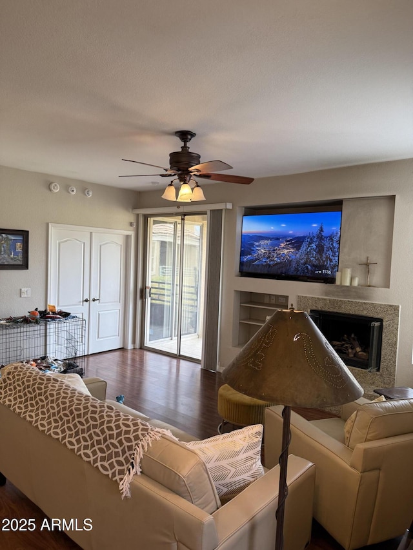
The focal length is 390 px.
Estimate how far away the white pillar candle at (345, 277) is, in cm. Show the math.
Endpoints: (346, 268), (345, 286)
Physical size ~ 20.0 cm
Apparent size = sqrt((346 - 345)**2 + (286 - 268)**2) = 18 px
Depth = focal length * physical size / apparent size = 390 * 20.0 / 18 = 433.3 cm
